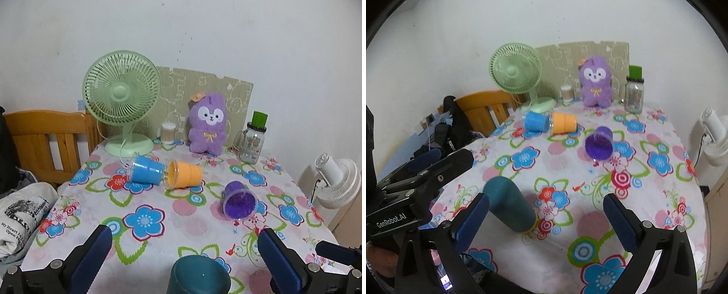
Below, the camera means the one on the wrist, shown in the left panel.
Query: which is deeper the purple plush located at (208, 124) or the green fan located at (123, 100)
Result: the purple plush
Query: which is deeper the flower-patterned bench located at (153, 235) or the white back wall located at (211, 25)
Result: the white back wall
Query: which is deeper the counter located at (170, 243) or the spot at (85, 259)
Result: the counter located at (170, 243)
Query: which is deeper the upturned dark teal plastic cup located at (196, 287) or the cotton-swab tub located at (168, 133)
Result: the cotton-swab tub
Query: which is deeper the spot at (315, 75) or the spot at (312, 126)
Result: the spot at (312, 126)
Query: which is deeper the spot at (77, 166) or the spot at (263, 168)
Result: the spot at (77, 166)
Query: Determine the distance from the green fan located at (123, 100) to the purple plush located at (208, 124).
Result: about 29.8 cm
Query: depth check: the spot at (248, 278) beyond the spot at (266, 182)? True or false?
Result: false
